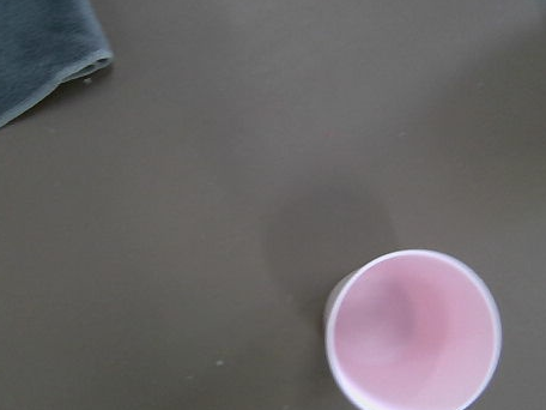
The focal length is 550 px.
**Tell me how far into the scene the point at (258, 128) sits, measured from the camera. Reply in plain English.**
That's 337mm.

**Is the point at (316, 185) at less than 100mm from the camera? Write 1 for yes and 0 for no.**
0

**Not the pixel distance, the real one: how far is the point at (153, 354) from the point at (235, 160)? Reply in plain English.**
About 124mm.

**Estimate depth: the point at (153, 354). Reply in plain English.**
Close to 321mm.

